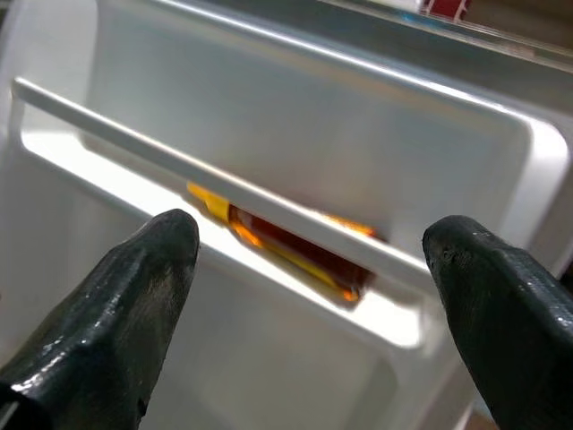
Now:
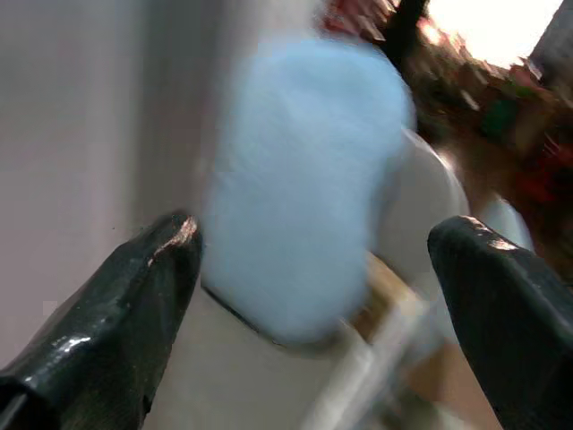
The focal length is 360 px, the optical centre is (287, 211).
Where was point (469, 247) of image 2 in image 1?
on the gripper
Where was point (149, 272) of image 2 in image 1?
on the gripper
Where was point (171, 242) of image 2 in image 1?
on the gripper
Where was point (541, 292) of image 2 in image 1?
on the gripper
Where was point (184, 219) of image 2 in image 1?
on the gripper
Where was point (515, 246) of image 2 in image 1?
on the gripper
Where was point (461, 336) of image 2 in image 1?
on the gripper
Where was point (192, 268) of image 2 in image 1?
on the gripper
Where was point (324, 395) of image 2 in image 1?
out of view
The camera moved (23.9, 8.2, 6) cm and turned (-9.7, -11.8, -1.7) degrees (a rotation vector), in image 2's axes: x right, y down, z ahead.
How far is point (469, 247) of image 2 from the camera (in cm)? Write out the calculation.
In image 1: it moves with the camera, so can't triangulate
Depth ≈ 8.4 cm
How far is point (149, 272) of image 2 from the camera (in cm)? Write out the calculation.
In image 1: it moves with the camera, so can't triangulate
Depth ≈ 7.0 cm
